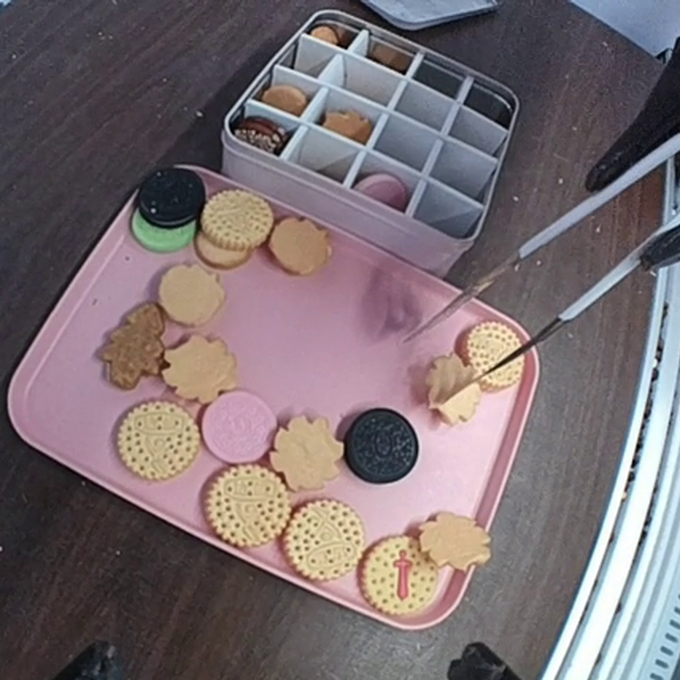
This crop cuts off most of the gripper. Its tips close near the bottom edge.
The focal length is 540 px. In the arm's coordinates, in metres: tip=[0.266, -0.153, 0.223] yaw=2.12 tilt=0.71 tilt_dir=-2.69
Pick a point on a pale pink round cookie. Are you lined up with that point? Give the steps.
Pale pink round cookie: at (239, 421)
Spot straight below the gripper: (255, 590)
Error right in the picture ≈ -0.011 m
Error up in the picture ≈ 0.099 m
Picture right, in the arm's axes = (cos(yaw), sin(yaw)) = (cos(2.12), sin(2.12)) = (-0.522, 0.853)
Picture up, in the arm's axes = (-sin(yaw), cos(yaw)) = (-0.853, -0.522)
Move = error right × picture right + error up × picture up = -0.011 × (-0.522, 0.853) + 0.099 × (-0.853, -0.522) = (-0.079, -0.061) m
Goal = tip + move = (0.266, -0.153) + (-0.079, -0.061) = (0.187, -0.214) m
Length of the move = √((-0.079)² + (-0.061)²) = 0.100 m
Lined up (within 0.02 m)? 0.100 ≥ 0.02, so no
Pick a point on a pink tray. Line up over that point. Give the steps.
Pink tray: at (316, 342)
Spot straight below the gripper: (255, 590)
Error right in the picture ≈ 0.037 m
Error up in the picture ≈ 0.154 m
Picture right, in the arm's axes = (cos(yaw), sin(yaw)) = (cos(2.12), sin(2.12)) = (-0.522, 0.853)
Picture up, in the arm's axes = (-sin(yaw), cos(yaw)) = (-0.853, -0.522)
Move = error right × picture right + error up × picture up = 0.037 × (-0.522, 0.853) + 0.154 × (-0.853, -0.522) = (-0.151, -0.049) m
Goal = tip + move = (0.266, -0.153) + (-0.151, -0.049) = (0.115, -0.202) m
Length of the move = √((-0.151)² + (-0.049)²) = 0.159 m
Lined up before the move (within 0.02 m)? 0.159 ≥ 0.02, so no
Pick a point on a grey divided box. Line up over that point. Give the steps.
Grey divided box: at (444, 119)
Spot straight below the gripper: (255, 590)
Error right in the picture ≈ 0.135 m
Error up in the picture ≈ 0.332 m
Picture right, in the arm's axes = (cos(yaw), sin(yaw)) = (cos(2.12), sin(2.12)) = (-0.522, 0.853)
Picture up, in the arm's axes = (-sin(yaw), cos(yaw)) = (-0.853, -0.522)
Move = error right × picture right + error up × picture up = 0.135 × (-0.522, 0.853) + 0.332 × (-0.853, -0.522) = (-0.354, -0.058) m
Goal = tip + move = (0.266, -0.153) + (-0.354, -0.058) = (-0.088, -0.211) m
Length of the move = √((-0.354)² + (-0.058)²) = 0.359 m
Lined up before the move (within 0.02 m)? 0.359 ≥ 0.02, so no
